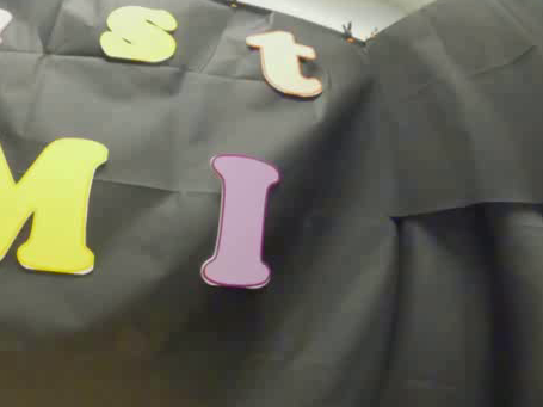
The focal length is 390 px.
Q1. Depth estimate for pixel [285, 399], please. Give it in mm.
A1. ~732mm

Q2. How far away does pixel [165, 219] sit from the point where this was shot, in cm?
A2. ~75.3cm

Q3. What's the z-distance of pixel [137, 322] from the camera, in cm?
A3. ~66.5cm

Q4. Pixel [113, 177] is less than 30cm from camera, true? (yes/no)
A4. no

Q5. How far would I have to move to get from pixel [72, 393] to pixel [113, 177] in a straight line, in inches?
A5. ~20.2in

